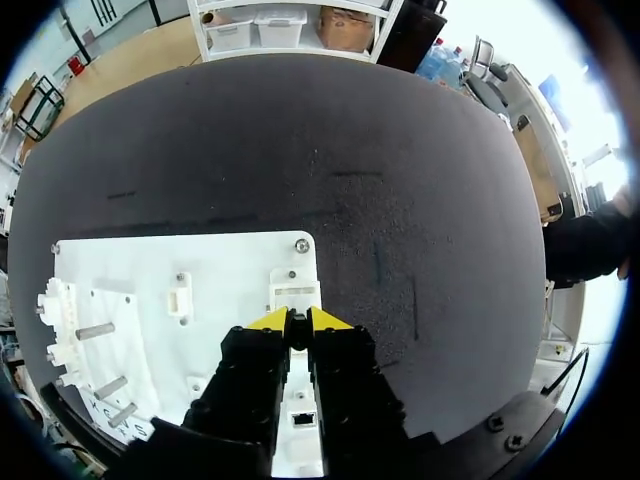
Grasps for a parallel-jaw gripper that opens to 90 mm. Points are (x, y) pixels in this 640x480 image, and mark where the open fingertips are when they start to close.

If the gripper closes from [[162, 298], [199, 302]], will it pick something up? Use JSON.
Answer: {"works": true}

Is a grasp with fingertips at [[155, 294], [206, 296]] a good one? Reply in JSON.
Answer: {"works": true}

